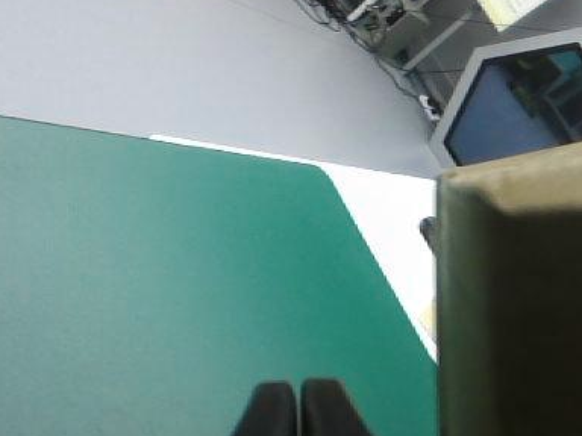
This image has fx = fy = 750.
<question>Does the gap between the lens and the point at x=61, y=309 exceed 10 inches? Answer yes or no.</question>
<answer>yes</answer>
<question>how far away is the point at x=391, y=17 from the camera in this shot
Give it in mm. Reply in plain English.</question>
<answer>The camera sees the point at x=391, y=17 at a depth of 4481 millimetres.</answer>
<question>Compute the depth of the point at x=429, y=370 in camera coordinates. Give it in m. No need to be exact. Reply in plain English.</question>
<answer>The point at x=429, y=370 is at a depth of 0.94 metres.</answer>
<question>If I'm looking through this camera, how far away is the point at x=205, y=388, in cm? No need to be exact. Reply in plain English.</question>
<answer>The camera sees the point at x=205, y=388 at a depth of 62 centimetres.</answer>
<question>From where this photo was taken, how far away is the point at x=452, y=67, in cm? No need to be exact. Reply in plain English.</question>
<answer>In camera coordinates, the point at x=452, y=67 has a depth of 475 centimetres.</answer>
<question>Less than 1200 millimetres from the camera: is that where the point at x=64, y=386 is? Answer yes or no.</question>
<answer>yes</answer>
